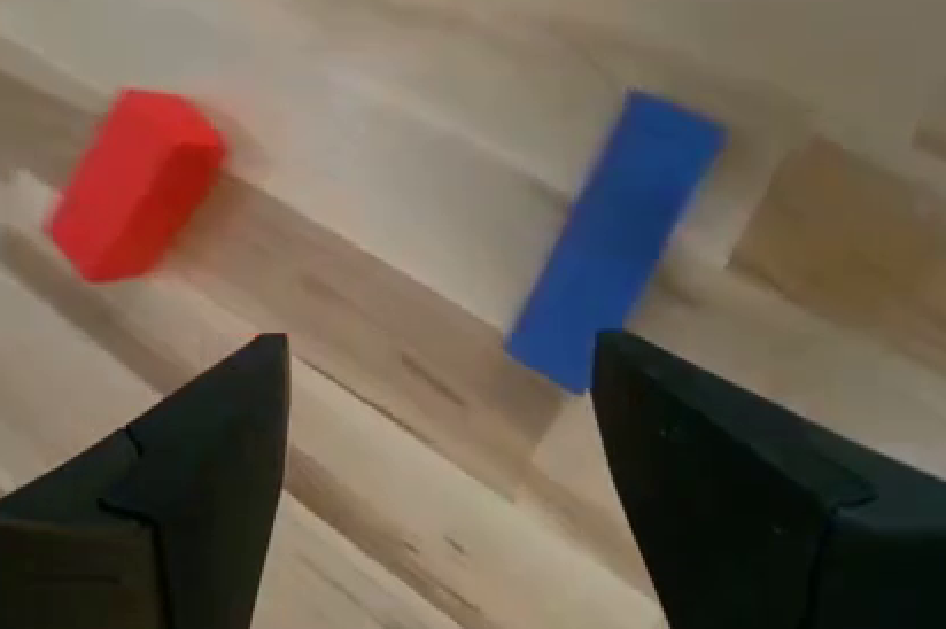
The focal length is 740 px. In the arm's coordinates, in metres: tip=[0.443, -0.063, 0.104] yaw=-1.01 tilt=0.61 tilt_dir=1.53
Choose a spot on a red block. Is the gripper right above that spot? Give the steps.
Red block: at (138, 182)
Where the gripper would land: (598, 297)
Error right in the picture: about -0.138 m
Error up in the picture: about 0.030 m
Picture right, in the arm's axes = (cos(yaw), sin(yaw)) = (cos(-1.01), sin(-1.01)) = (0.532, -0.847)
Picture up, in the arm's axes = (-sin(yaw), cos(yaw)) = (0.847, 0.532)
Move = error right * picture right + error up * picture up = -0.138 * (0.532, -0.847) + 0.030 * (0.847, 0.532) = (-0.048, 0.133) m
New position = tip + move = (0.443, -0.063) + (-0.048, 0.133) = (0.395, 0.070) m
Length of the move = sqrt((-0.048)^2 + 0.133^2) = 0.141 m
Lined up (within 0.02 m)? 0.141 >= 0.02, so no
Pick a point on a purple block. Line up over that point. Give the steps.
Purple block: at (618, 242)
Where the gripper would land: (598, 297)
Error right in the picture: about 0.004 m
Error up in the picture: about 0.014 m
Picture right, in the arm's axes = (cos(yaw), sin(yaw)) = (cos(-1.01), sin(-1.01)) = (0.532, -0.847)
Picture up, in the arm's axes = (-sin(yaw), cos(yaw)) = (0.847, 0.532)
Move = error right * picture right + error up * picture up = 0.004 * (0.532, -0.847) + 0.014 * (0.847, 0.532) = (0.014, 0.004) m
New position = tip + move = (0.443, -0.063) + (0.014, 0.004) = (0.457, -0.059) m
Length of the move = sqrt(0.014^2 + 0.004^2) = 0.015 m
Lined up to begin with (within 0.02 m)? 0.015 < 0.02, so yes
